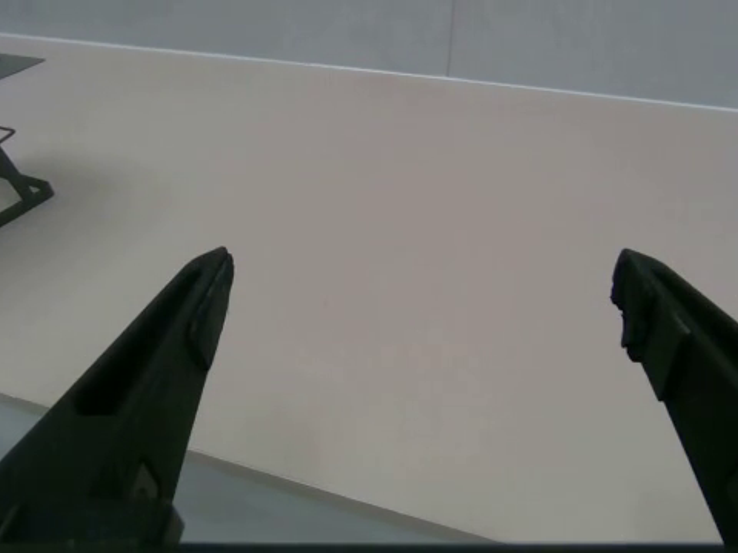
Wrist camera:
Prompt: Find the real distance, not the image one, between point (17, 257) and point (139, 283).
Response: 0.125 m

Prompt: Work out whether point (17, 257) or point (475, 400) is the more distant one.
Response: point (17, 257)

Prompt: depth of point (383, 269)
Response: 0.414 m

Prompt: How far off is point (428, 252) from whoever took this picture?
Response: 0.431 m

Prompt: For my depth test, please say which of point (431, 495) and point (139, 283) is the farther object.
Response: point (139, 283)

